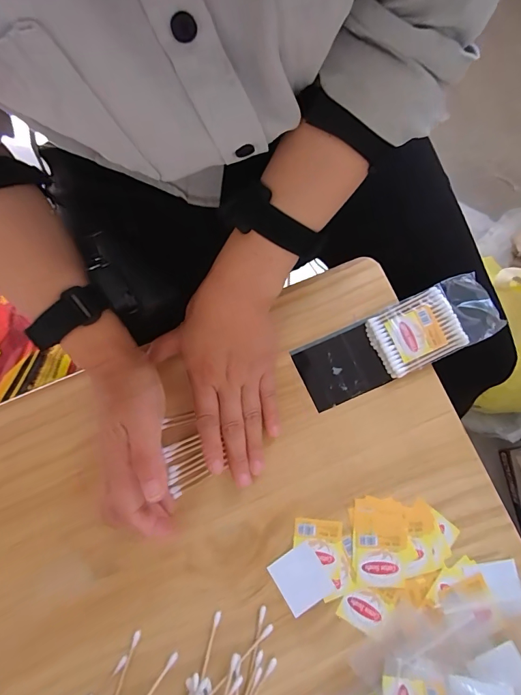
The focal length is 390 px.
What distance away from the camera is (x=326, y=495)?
0.328 metres

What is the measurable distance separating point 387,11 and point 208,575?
1.312 feet

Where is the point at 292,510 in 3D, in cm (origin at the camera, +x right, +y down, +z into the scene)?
(3.0, 13.3, 32.7)

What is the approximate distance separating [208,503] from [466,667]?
0.756 feet

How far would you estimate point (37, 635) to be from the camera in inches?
12.83

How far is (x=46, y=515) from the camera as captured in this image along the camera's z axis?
34.0 cm

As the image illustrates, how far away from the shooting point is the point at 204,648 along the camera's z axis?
313 millimetres

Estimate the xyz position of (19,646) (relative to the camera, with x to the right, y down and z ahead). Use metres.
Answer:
(-0.180, 0.225, 0.325)

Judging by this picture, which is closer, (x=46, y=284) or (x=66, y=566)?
(x=46, y=284)

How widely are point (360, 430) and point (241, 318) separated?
0.475 feet

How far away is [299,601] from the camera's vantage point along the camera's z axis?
0.316 meters

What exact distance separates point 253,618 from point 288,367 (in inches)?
7.79

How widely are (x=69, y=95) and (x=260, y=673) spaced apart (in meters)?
0.394

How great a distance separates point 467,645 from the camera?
0.295 meters

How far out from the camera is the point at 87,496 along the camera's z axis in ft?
1.126

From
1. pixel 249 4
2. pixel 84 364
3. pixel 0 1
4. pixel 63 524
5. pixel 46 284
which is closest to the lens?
pixel 0 1

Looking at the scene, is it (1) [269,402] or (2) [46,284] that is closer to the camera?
(2) [46,284]

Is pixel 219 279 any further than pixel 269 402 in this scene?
No

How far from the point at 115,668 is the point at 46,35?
400 mm

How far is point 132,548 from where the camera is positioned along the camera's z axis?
1.098 feet

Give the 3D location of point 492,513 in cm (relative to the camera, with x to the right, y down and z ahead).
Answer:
(19.5, 13.7, 31.5)

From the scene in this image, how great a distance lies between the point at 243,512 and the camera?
32.9cm

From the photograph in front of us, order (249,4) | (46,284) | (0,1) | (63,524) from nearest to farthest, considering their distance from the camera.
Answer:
1. (0,1)
2. (249,4)
3. (46,284)
4. (63,524)
